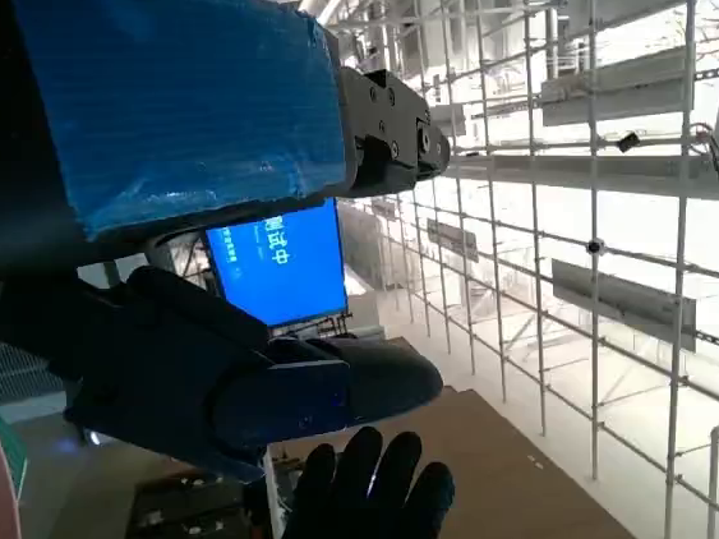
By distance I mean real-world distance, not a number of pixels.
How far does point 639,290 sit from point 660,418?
731 millimetres

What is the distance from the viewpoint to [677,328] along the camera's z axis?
8.448 feet

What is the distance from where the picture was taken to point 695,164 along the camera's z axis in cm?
223.6

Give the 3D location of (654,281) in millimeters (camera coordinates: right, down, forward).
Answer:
(1610, 67, 2719)

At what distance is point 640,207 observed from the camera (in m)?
2.694

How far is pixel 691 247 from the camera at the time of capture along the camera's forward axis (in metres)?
2.440

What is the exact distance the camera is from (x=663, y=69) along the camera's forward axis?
2.320 metres

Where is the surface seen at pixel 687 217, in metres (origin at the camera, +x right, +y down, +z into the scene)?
(1.587, -0.250, 2.417)

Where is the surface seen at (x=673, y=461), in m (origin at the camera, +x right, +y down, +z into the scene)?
(1.698, 1.039, 2.653)

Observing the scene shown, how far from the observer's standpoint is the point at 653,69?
2.373 metres

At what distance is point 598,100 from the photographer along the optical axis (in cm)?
274.3

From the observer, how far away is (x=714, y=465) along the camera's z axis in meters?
2.441

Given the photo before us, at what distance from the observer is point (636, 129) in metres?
2.583
